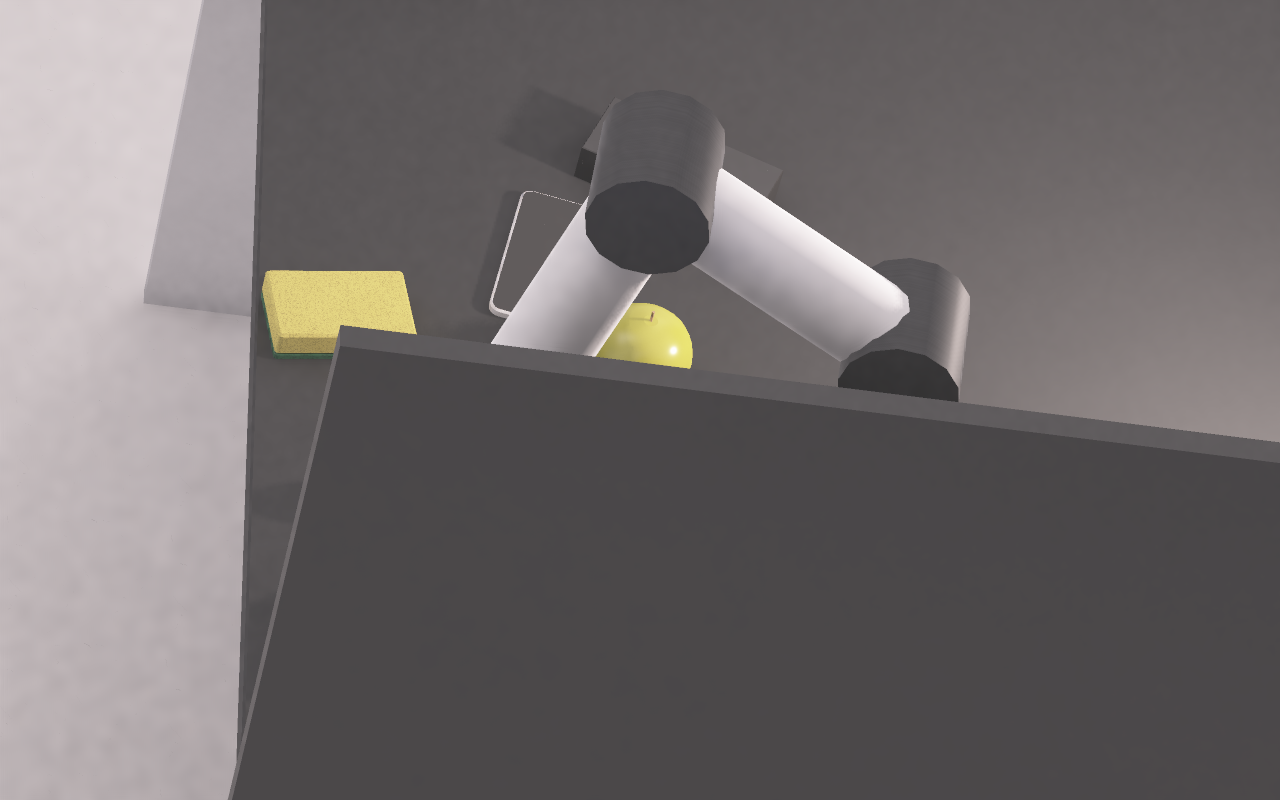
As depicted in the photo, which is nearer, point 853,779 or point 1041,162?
point 853,779

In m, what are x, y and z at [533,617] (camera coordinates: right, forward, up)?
(-0.076, 4.000, -0.155)

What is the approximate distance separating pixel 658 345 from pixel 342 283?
262 mm

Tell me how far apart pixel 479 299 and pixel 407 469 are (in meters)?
0.721

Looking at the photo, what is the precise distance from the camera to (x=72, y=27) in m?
5.866

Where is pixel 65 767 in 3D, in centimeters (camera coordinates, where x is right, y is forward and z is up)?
(-52.9, 518.3, -33.9)

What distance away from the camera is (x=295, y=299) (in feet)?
14.797

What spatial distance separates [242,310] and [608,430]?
71.03 inches

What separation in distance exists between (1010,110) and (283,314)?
0.744 m

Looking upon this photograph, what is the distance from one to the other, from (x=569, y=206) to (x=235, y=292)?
989 mm

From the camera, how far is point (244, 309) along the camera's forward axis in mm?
5622

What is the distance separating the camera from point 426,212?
465.1 centimetres

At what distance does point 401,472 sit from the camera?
3887 mm

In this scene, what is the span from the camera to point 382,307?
452.4 centimetres

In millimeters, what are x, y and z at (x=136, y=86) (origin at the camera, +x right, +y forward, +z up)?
(-521, 5824, 325)

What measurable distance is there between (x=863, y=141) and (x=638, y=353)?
0.421 metres

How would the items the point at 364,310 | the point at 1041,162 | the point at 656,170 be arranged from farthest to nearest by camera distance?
the point at 1041,162 > the point at 364,310 > the point at 656,170

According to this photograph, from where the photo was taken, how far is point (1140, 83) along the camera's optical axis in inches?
194.68

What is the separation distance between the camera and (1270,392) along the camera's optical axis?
185.35 inches

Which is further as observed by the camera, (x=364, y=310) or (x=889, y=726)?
(x=364, y=310)

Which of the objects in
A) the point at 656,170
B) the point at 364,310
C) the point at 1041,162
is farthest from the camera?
the point at 1041,162

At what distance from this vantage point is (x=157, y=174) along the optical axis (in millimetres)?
5742
